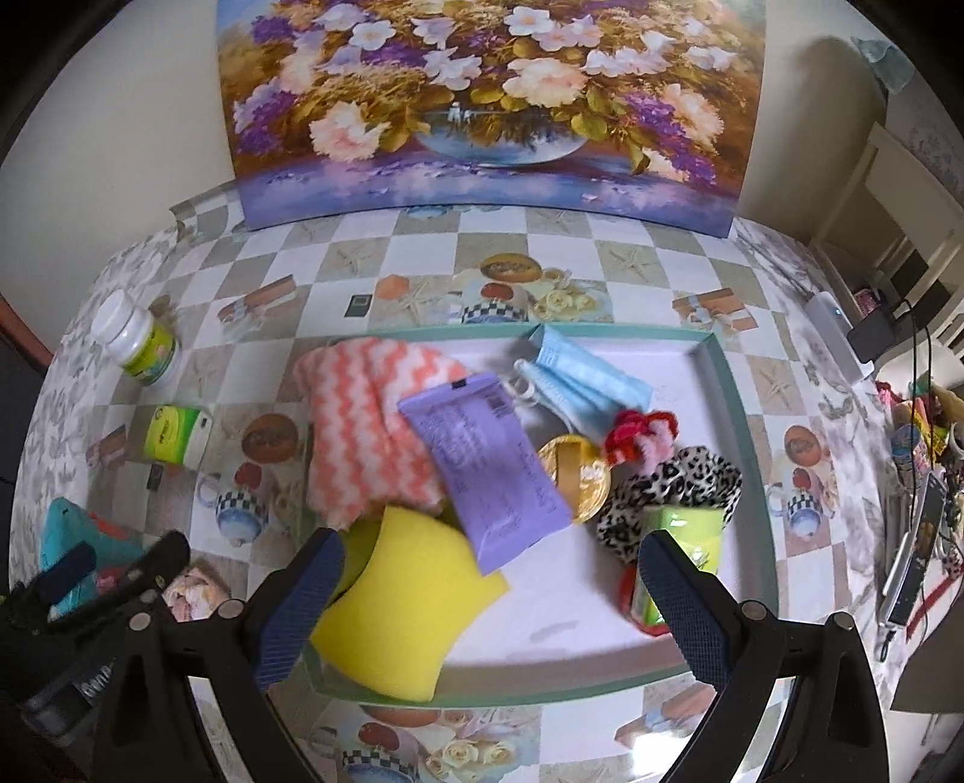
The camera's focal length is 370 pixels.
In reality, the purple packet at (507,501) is 5.0 centimetres wide.
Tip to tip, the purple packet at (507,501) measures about 9.9 centimetres.
